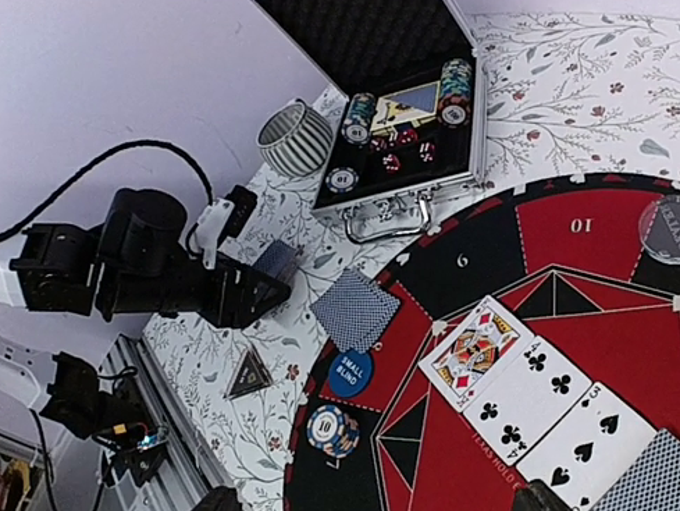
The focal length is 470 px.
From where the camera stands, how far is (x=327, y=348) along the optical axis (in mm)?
465

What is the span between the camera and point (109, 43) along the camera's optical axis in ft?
2.055

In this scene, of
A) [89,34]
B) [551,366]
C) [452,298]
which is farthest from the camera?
[89,34]

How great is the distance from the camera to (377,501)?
344 mm

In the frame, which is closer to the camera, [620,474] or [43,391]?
[620,474]

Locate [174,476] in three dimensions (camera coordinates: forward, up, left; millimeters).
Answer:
(503, -261, 201)

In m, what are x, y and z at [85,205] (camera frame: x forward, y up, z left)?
(0.685, 0.081, 0.408)

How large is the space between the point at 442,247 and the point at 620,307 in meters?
0.182

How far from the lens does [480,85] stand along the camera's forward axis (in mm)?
505

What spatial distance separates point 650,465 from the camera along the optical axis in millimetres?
234

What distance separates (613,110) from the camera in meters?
0.405

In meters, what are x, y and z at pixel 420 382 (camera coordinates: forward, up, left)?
(0.383, -0.106, -0.067)

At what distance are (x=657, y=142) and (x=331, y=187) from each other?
367 millimetres

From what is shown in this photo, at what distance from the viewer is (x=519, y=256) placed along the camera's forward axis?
1.274 ft

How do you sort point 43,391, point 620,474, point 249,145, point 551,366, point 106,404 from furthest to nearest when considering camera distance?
1. point 249,145
2. point 106,404
3. point 43,391
4. point 551,366
5. point 620,474

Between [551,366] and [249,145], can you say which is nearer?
[551,366]

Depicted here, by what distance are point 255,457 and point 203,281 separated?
186 millimetres

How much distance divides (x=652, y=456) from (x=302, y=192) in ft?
1.739

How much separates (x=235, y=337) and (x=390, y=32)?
0.421 metres

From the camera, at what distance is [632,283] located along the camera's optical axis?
311 mm

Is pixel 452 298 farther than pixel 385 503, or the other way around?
pixel 452 298

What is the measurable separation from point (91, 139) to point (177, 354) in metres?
0.357

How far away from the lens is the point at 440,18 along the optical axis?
0.504m
